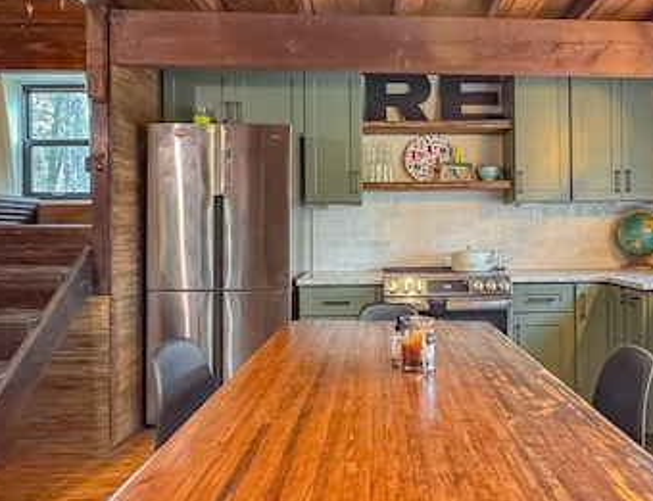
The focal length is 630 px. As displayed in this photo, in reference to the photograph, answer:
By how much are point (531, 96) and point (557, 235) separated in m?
0.97

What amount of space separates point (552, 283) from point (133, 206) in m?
2.48

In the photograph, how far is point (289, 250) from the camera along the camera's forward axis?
3664 millimetres

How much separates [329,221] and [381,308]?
4.98 feet

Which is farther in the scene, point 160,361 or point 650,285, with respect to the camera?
point 650,285

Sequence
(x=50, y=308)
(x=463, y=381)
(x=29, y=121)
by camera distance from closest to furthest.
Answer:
(x=463, y=381)
(x=50, y=308)
(x=29, y=121)

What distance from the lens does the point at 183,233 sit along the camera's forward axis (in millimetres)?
3683

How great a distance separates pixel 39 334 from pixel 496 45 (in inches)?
103

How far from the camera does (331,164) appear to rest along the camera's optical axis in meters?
3.96

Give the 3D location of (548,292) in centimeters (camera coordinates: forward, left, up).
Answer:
(365, -133, -25)

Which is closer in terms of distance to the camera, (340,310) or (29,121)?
(340,310)

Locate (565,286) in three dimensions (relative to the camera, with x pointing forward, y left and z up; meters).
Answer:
(3.65, -1.43, -0.22)

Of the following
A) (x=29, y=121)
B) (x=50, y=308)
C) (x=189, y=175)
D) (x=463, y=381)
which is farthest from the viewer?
(x=29, y=121)

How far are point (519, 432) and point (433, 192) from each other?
3.13 m

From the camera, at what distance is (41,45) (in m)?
5.42

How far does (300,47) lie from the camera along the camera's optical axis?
10.7ft

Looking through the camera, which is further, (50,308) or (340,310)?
(340,310)

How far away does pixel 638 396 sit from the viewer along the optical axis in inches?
66.0

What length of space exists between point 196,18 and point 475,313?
2.25 metres

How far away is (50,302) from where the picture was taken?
318cm

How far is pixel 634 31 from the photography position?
10.4 ft

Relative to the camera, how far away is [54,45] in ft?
17.7

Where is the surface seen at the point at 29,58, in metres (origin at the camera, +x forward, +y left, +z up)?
(5.45, 2.44, 1.61)
